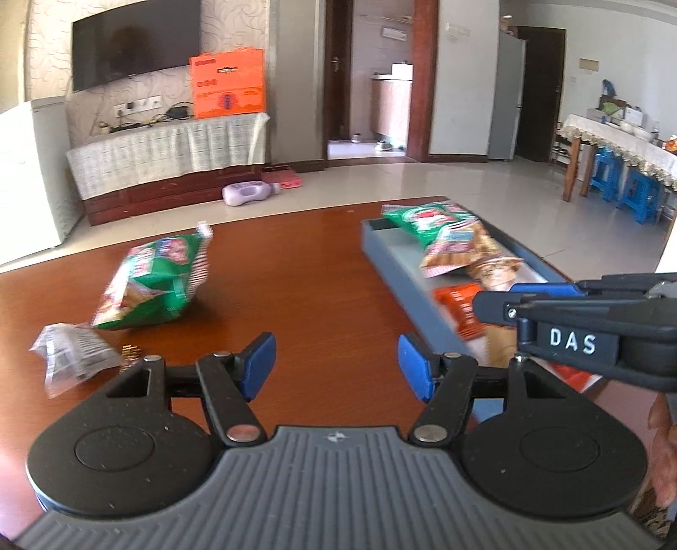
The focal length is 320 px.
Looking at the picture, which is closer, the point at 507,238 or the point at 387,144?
the point at 507,238

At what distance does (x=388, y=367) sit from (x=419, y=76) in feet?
9.323

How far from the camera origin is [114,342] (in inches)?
9.78

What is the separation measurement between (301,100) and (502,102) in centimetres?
221.8

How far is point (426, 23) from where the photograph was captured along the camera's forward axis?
203.9cm

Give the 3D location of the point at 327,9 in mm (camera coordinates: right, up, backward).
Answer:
(-70, 1815, -1693)

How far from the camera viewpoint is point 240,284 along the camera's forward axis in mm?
338

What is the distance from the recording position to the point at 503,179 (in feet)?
8.100

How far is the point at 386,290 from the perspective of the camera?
33.6 centimetres

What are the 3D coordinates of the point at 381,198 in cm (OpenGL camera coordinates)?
(26.9, 40.3, -187.2)

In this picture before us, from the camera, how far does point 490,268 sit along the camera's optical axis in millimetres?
302

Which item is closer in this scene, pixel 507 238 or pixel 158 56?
pixel 507 238

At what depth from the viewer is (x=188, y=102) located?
5.799 feet

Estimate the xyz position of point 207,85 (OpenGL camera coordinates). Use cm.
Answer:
(-72.2, 99.3, -142.6)

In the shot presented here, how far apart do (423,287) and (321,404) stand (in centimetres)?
16.6

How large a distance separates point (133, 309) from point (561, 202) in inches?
110.88

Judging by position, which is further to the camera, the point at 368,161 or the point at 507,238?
the point at 368,161

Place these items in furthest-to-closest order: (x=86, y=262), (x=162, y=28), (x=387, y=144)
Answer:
(x=387, y=144) > (x=162, y=28) > (x=86, y=262)

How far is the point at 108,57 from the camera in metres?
1.277

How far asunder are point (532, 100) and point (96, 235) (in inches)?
200.99

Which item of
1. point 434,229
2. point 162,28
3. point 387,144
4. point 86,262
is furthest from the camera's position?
point 387,144

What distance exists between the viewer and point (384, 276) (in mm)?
347

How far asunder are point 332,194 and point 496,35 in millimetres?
2489
